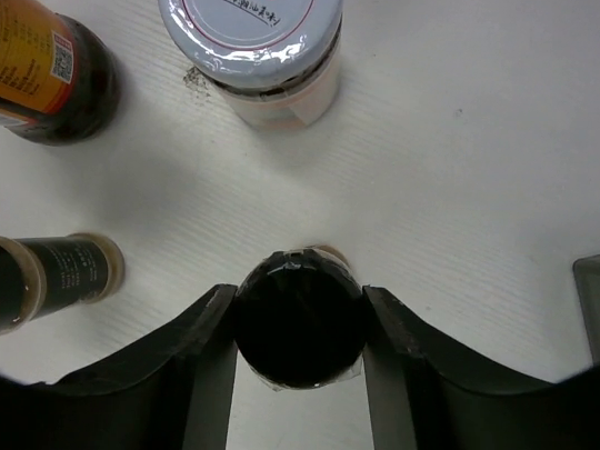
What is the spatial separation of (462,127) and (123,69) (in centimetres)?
18.5

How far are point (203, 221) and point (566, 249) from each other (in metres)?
0.19

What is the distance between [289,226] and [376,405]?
0.13 m

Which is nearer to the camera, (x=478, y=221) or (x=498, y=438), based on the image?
(x=498, y=438)

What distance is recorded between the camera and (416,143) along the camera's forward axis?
23.0 cm

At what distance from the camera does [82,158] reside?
0.24 metres

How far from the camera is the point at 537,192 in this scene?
0.743ft

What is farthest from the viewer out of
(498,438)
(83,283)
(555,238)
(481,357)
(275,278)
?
(555,238)

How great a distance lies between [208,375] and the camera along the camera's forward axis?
0.10 m

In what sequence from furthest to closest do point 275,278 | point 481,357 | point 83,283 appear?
point 83,283
point 275,278
point 481,357

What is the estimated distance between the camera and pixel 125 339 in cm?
24.1

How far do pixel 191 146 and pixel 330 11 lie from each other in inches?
4.73

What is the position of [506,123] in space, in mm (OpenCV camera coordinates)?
(107, -53, 227)

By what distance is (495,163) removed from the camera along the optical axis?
22.8 cm

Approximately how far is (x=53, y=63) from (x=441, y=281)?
8.23 inches

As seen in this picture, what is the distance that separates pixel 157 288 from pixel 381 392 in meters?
0.16

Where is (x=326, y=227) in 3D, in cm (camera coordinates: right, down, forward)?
(1.4, 0.1, 23.3)

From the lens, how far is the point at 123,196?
0.24 m

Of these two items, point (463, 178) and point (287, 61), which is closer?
point (287, 61)

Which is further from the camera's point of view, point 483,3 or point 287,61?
point 483,3

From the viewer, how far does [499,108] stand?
227 mm

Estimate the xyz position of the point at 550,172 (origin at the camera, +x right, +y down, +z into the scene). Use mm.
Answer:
(130, -27, 226)

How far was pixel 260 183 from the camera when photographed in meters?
0.23
